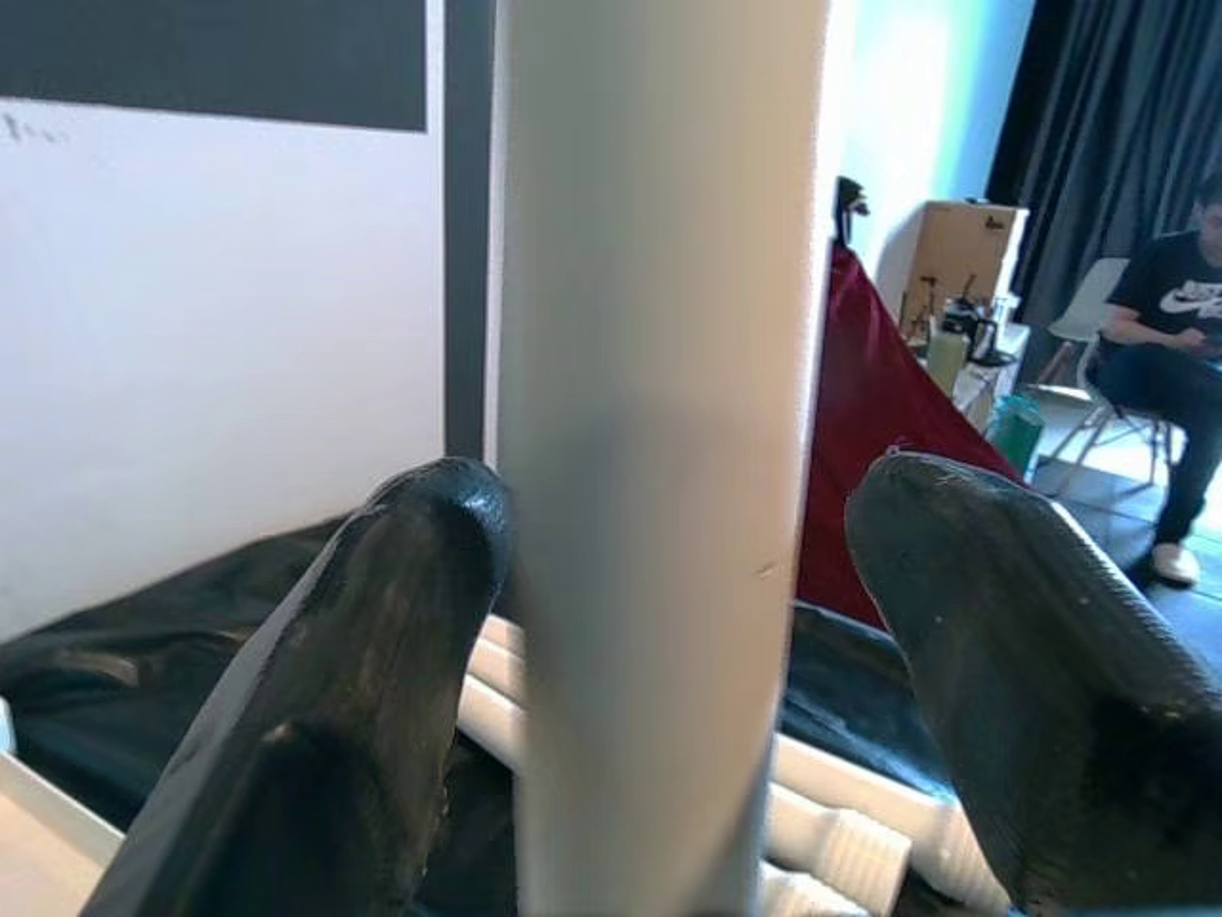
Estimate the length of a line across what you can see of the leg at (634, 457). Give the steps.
Real size ~ 3.7 cm
Edges: (499, 457), (800, 459)
Size in the image = sqrt((800 - 499)**2 + (459 - 457)**2) = 301 px
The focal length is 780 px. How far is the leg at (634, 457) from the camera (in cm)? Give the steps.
Distance from the camera = focal length * real size / size in the image = 780 * 3.7 / 301 = 9.6 cm
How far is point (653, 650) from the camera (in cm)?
9.2
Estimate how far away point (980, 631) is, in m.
0.071
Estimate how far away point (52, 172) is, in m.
0.532
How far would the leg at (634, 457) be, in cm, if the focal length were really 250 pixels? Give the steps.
Distance from the camera = focal length * real size / size in the image = 250 * 3.7 / 301 = 3.1 cm
